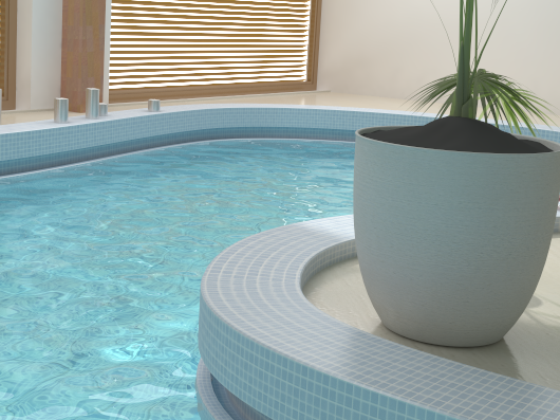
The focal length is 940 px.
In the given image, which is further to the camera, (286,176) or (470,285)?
(286,176)

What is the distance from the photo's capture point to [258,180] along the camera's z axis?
7322 millimetres

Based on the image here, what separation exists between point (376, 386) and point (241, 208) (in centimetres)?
379

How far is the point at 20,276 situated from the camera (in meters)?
4.38

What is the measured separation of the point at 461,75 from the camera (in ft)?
10.1

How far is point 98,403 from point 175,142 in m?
6.13

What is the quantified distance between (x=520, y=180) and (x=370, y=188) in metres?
0.45

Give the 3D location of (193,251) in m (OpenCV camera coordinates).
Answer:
(-0.47, 0.22, 5.06)

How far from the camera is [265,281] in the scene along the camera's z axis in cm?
337

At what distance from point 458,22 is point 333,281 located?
28.9ft

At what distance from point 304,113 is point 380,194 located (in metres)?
6.88

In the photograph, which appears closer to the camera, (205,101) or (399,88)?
(205,101)

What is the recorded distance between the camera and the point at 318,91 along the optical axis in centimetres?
1283

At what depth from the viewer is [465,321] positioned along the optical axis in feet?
9.81

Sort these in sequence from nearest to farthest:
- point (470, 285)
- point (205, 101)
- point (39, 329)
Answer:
point (470, 285) < point (39, 329) < point (205, 101)

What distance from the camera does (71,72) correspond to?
892 cm

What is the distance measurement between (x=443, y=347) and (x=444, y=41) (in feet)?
31.0

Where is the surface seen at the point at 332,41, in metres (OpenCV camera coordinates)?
(0.72, -2.32, 12.96)

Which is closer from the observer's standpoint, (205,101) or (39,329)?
(39,329)

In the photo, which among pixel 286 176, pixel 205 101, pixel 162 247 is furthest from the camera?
pixel 205 101

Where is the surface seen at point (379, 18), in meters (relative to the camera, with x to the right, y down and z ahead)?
(1.32, -2.54, 12.50)

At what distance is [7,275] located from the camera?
14.4ft

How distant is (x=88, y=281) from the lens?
4372 mm
